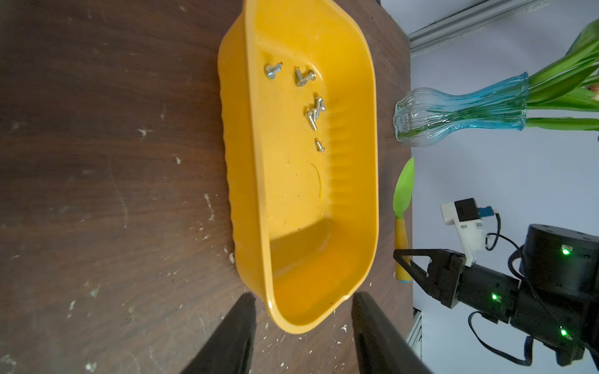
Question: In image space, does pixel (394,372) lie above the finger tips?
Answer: no

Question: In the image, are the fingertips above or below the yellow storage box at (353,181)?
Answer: below

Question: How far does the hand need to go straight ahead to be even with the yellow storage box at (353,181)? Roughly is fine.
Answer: about 17 cm

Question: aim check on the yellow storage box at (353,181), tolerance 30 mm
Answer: no

